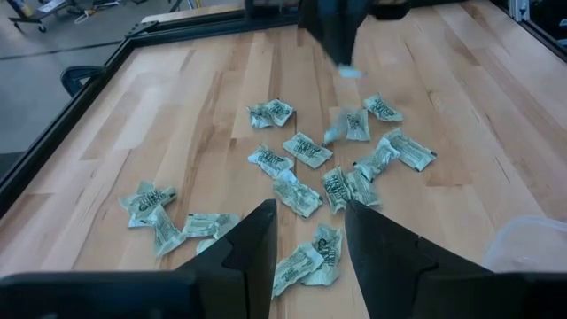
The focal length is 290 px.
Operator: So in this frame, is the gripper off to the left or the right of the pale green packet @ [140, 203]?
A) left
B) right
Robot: B
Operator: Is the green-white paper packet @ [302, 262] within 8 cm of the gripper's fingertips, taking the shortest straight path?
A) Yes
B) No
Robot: B
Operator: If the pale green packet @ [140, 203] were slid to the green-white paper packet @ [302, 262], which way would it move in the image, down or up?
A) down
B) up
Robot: A
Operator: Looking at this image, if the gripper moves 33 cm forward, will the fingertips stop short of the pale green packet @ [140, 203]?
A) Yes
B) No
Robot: B
